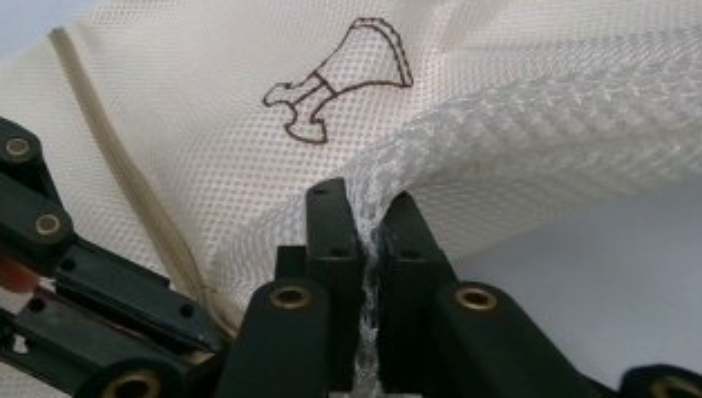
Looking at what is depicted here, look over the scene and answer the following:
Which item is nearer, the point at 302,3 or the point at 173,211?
the point at 173,211

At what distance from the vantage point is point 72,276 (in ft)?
0.339

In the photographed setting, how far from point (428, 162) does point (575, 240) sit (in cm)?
10.8

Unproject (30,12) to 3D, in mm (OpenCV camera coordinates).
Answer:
(-229, -133, 328)

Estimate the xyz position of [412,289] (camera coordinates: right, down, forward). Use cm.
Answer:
(1.0, 1.5, 8.0)

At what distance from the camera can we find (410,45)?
249 millimetres

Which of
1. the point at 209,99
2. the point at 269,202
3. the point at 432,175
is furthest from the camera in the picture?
the point at 209,99

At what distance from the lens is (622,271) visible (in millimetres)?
187

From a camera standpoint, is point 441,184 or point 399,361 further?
point 441,184

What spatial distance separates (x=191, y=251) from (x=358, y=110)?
0.333ft

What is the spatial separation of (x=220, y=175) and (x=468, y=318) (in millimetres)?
176

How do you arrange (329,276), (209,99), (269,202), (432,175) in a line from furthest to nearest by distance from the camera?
(209,99), (269,202), (432,175), (329,276)

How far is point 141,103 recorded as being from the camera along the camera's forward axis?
26.3 cm

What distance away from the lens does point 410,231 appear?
0.295 ft

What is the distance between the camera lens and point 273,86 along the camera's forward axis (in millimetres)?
252

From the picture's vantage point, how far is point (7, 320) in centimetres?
9.5

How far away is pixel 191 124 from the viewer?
0.817 feet

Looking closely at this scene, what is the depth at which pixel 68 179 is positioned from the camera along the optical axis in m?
0.242

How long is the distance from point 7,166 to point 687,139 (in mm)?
168

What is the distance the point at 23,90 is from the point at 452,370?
0.323 meters

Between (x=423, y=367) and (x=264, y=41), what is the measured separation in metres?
0.230

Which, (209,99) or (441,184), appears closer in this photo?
(441,184)

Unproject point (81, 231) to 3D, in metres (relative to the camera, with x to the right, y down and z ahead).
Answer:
(-0.129, 0.016, 0.222)
